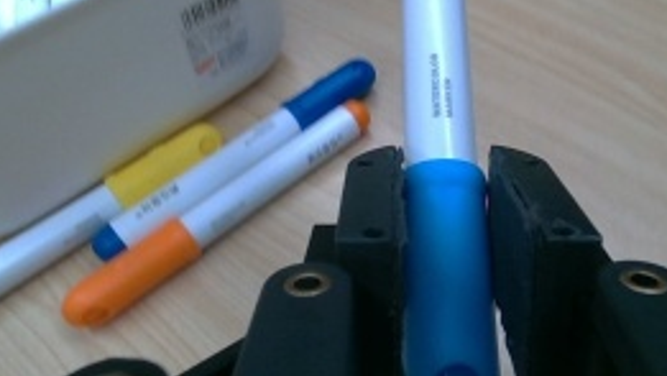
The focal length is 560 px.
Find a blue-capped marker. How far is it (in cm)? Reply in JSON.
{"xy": [348, 83], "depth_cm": 24.5}
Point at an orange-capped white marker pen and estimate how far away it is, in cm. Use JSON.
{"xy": [134, 274], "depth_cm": 19.1}
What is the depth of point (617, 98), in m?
0.264
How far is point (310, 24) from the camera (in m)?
0.289
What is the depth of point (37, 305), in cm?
19.8
